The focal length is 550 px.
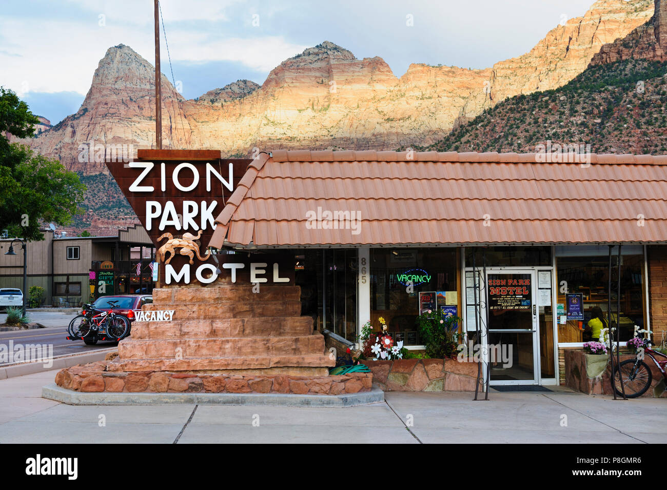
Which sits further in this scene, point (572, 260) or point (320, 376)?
point (572, 260)

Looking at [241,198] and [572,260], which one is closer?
[241,198]

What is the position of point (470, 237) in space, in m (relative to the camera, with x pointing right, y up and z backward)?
(2.28, 0.13, -9.12)

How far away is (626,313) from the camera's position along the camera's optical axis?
35.1 feet

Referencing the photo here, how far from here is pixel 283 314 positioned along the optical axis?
9.35m

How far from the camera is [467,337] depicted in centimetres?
1029

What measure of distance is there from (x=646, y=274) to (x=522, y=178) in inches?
125

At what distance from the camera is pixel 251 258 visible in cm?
975

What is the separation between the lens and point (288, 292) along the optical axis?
9508mm

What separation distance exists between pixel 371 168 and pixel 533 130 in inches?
2412

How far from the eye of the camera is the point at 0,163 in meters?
26.2

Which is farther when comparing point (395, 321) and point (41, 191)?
point (41, 191)

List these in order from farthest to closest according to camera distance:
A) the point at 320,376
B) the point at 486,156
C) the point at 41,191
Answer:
1. the point at 41,191
2. the point at 486,156
3. the point at 320,376

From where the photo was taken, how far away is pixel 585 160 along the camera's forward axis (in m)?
10.6

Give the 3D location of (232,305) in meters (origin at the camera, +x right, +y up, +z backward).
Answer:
(-1.72, -1.03, -9.29)

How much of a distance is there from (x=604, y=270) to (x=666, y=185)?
1940mm

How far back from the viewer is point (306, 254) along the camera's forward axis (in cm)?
1294

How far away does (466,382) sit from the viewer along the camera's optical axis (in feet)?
32.2

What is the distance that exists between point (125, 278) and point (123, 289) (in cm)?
101

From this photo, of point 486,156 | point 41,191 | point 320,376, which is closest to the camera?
point 320,376

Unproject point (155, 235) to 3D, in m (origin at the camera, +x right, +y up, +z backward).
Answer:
(-3.17, 0.16, -9.74)

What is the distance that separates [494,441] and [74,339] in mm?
16200

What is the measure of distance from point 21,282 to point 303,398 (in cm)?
4654
